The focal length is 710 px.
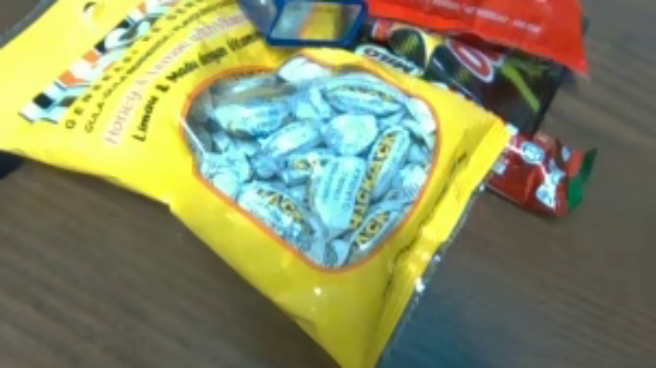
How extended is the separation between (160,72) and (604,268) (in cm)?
17.5

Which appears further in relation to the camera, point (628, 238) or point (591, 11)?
point (591, 11)

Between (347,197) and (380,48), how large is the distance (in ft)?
0.257

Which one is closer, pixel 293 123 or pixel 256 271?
pixel 256 271

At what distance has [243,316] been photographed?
0.725ft

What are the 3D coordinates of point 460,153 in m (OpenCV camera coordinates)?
(0.044, -0.010, 0.245)

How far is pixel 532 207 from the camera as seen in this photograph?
27.4 cm

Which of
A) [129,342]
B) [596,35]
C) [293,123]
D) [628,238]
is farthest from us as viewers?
[596,35]

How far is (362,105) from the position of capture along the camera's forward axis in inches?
9.48

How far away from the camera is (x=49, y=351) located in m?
0.199

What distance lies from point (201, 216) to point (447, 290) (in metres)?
0.091

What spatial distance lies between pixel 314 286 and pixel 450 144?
71 millimetres

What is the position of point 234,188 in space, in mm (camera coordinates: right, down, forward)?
(-29, 1, 211)

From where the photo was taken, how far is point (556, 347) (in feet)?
0.801

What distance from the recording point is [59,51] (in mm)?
234

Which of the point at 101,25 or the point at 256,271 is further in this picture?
the point at 101,25

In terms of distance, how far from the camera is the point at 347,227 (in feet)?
0.707

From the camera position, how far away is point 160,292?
219mm

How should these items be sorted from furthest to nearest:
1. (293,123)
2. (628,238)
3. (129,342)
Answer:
(628,238) → (293,123) → (129,342)

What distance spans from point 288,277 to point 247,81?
0.070m

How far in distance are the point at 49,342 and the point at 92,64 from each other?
9.3cm

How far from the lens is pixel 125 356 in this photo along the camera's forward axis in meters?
0.204

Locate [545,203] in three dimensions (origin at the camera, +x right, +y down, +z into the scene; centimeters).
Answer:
(7.9, 0.7, 26.6)
